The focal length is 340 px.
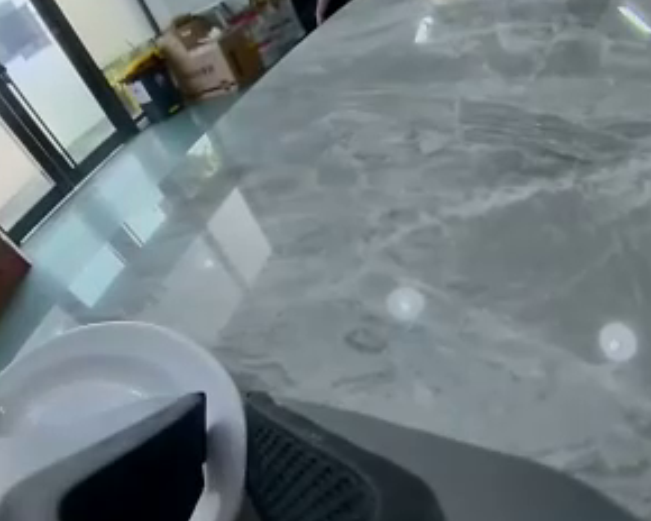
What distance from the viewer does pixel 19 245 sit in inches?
73.81

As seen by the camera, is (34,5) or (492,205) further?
(34,5)

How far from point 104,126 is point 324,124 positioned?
3.017 meters

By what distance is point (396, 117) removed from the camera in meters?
0.226

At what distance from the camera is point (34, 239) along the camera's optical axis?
1.890m

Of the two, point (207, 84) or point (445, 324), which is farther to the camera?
point (207, 84)

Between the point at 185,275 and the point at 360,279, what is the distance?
0.099 meters

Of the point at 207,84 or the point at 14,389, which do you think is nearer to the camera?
the point at 14,389

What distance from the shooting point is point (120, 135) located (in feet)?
8.187

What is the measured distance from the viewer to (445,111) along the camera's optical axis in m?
0.215

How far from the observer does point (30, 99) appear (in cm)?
173.9

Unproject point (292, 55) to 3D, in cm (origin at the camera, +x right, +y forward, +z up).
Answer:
(-3.2, 40.0, 26.9)

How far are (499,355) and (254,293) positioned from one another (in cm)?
10.4

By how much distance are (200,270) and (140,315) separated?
43 millimetres

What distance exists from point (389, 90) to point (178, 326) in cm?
23.1

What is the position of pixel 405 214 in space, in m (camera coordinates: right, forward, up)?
(0.039, 0.167, 0.022)

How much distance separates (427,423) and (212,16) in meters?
3.372

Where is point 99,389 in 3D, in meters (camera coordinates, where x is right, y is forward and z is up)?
(-0.088, 0.114, -0.055)

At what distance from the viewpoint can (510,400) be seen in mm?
103

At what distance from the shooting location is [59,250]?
1681 mm

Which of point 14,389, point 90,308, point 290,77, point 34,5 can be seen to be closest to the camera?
point 14,389

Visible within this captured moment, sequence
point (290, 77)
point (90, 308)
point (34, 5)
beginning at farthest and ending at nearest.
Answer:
point (34, 5), point (290, 77), point (90, 308)

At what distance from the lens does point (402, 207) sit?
0.559 feet
